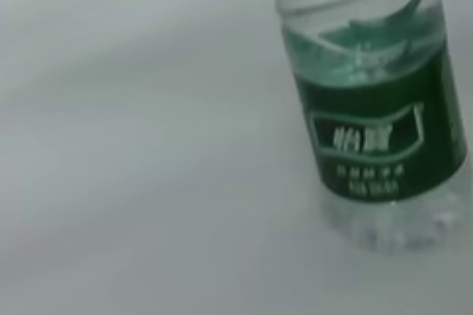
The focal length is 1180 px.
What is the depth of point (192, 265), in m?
0.487
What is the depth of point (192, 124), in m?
0.585
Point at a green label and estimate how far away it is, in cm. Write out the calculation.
Location: (387, 141)
Endpoints: (312, 148), (459, 113)
Size in the image = √((459 − 312)² + (148 − 113)²) = 151 px
Real size ≈ 5.7 cm
Depth = focal length × real size / size in the image = 1180 × 5.7 / 151 = 44.5 cm
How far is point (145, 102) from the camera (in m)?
0.615
